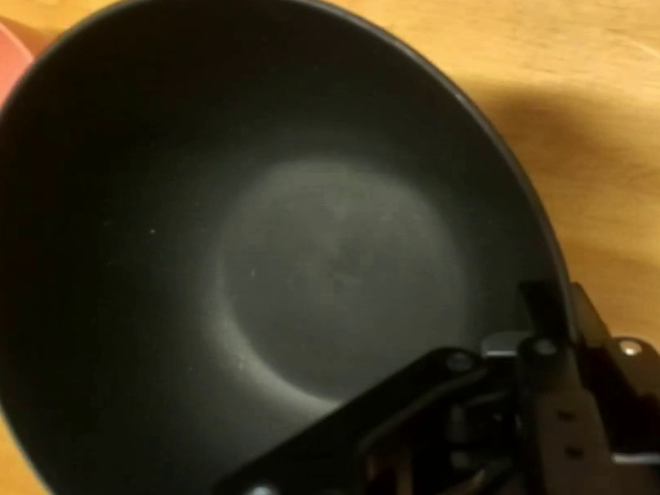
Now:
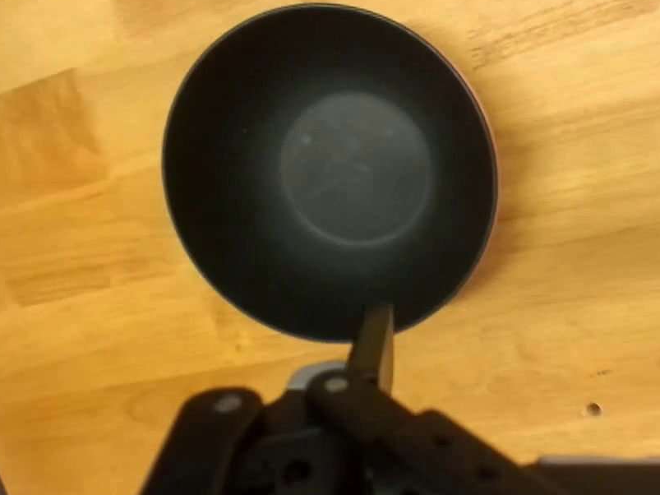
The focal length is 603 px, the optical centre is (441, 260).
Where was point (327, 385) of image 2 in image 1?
on the gripper
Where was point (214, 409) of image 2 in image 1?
on the gripper
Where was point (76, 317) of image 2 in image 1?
out of view
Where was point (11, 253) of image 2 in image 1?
out of view
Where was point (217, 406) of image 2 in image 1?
on the gripper
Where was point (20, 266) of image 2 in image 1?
out of view
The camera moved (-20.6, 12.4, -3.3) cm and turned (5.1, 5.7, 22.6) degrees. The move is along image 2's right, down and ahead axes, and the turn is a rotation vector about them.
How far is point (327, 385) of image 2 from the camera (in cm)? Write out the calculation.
Same point in image 1: it moves with the camera, so can't triangulate
Depth by eye ≈ 11.3 cm
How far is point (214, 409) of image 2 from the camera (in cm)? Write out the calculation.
Same point in image 1: it moves with the camera, so can't triangulate
Depth by eye ≈ 10.4 cm
